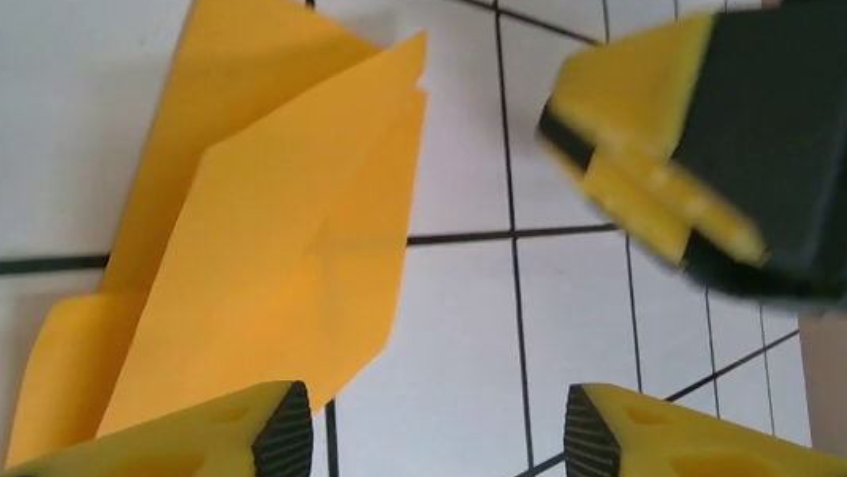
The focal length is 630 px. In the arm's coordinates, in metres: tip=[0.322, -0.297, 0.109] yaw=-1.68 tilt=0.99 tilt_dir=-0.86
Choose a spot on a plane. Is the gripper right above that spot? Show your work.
Plane: at (276, 228)
Where the gripper would land: (170, 368)
Error right in the image ≈ 0.028 m
Error up in the image ≈ 0.038 m
Image right, in the arm's axes = (cos(yaw), sin(yaw)) = (cos(-1.68), sin(-1.68)) = (-0.109, -0.994)
Image up, in the arm's axes = (-sin(yaw), cos(yaw)) = (0.994, -0.109)
Move = error right × image right + error up × image up = 0.028 × (-0.109, -0.994) + 0.038 × (0.994, -0.109) = (0.035, -0.032) m
Goal = tip + move = (0.322, -0.297) + (0.035, -0.032) = (0.357, -0.329) m
Distance to move = √(0.035² + (-0.032)²) = 0.047 m
Lined up (within 0.02 m)? 0.047 ≥ 0.02, so no
